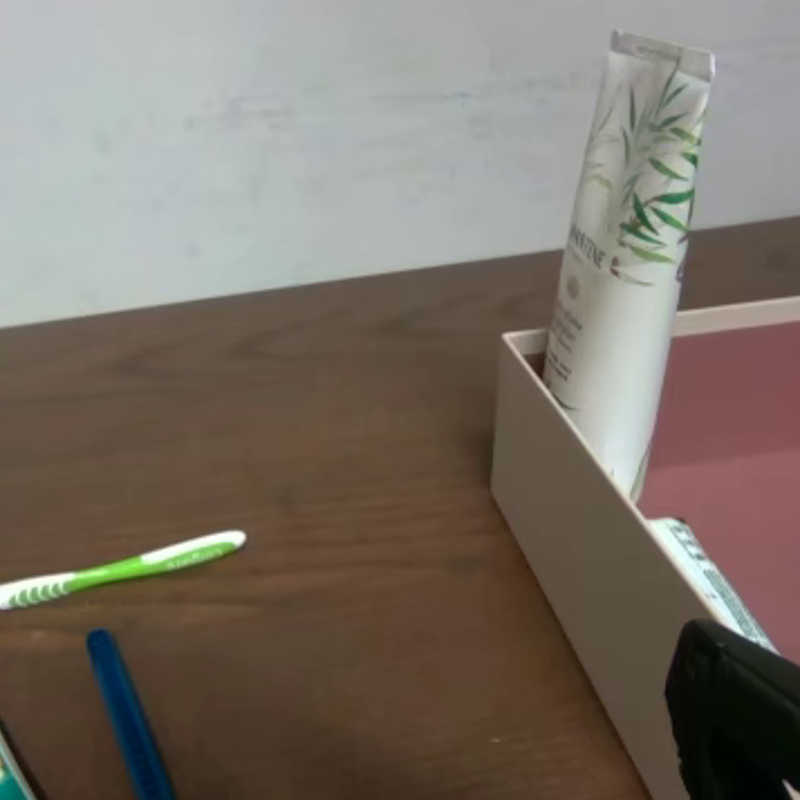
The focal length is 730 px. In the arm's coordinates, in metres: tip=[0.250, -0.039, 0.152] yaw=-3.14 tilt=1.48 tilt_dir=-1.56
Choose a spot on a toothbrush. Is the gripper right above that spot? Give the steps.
Toothbrush: at (43, 588)
Where the gripper would land: below the image
Gap right in the image: about -0.130 m
Gap up in the image: about 0.174 m
Image right, in the arm's axes = (cos(yaw), sin(yaw)) = (cos(-3.14), sin(-3.14)) = (-1.000, -0.002)
Image up, in the arm's axes = (-sin(yaw), cos(yaw)) = (0.002, -1.000)
Move = gap right * image right + gap up * image up = -0.130 * (-1.000, -0.002) + 0.174 * (0.002, -1.000) = (0.130, -0.174) m
Target = tip + move = (0.250, -0.039) + (0.130, -0.174) = (0.380, -0.213) m
Distance to move = sqrt(0.130^2 + (-0.174)^2) = 0.217 m
Lined up (within 0.02 m)? 0.217 >= 0.02, so no
